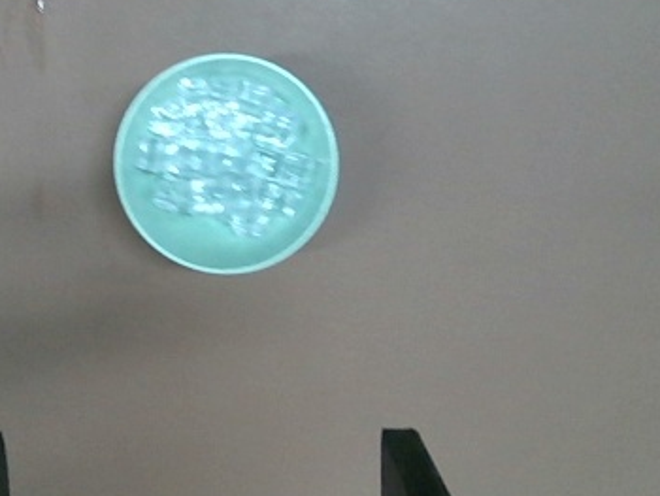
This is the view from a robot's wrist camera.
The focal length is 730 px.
At what distance from the camera does point (313,25) appear? A rough figure will do.
About 47 centimeters.
Need the closer of point (521,225) and point (148,217) to the camera.
Point (148,217).
Is point (313,46) farther from the camera than point (613,432), or is it the other way around?
Point (613,432).
what depth is point (274,276) at
A rough figure will do.
About 51 centimeters.
Distance, point (504,82) to point (613,432)? A rough figure will do.
About 27 centimeters.
Distance between point (313,46) and point (521,225) please
A rough figure will do.
About 19 centimeters.
Distance between point (274,276) and point (148,217) please
A rough figure will do.
About 10 centimeters.
